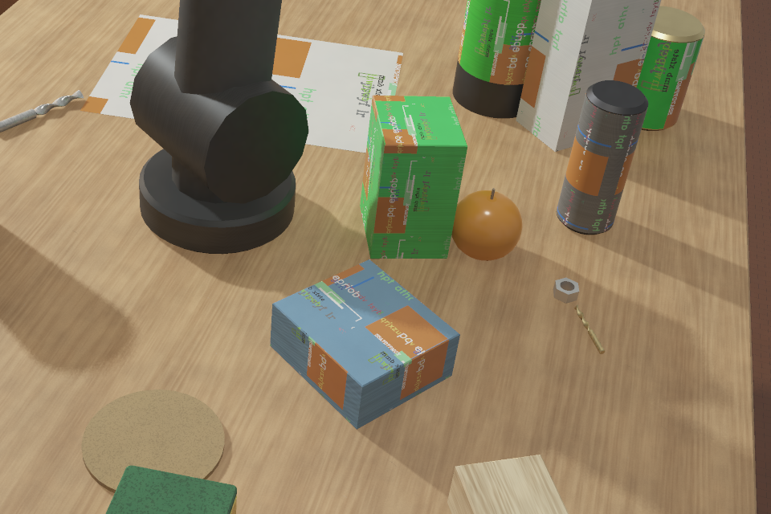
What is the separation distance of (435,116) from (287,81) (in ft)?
0.958

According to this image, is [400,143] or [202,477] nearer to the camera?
[202,477]

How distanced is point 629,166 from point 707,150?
213 millimetres

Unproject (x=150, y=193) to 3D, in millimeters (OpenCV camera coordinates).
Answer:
(-196, -52, 917)

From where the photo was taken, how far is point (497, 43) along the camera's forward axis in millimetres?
1087

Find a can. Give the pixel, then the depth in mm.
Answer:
[601, 156], 940 mm

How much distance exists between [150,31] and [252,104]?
40.7cm

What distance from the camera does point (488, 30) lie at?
1084 mm

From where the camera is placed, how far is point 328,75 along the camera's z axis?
3.841ft

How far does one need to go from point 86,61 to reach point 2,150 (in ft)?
0.583

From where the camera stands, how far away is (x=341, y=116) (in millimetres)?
1109

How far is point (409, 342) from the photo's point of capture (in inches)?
31.35

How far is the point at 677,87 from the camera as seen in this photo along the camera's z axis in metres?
1.119

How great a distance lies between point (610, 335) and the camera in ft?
2.932

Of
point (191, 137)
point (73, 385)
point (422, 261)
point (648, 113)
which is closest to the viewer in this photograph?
point (73, 385)

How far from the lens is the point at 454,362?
2.715 ft

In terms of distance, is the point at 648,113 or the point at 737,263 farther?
the point at 648,113

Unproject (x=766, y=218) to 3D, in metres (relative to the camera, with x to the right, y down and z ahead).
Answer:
(0.876, -0.090, 2.534)
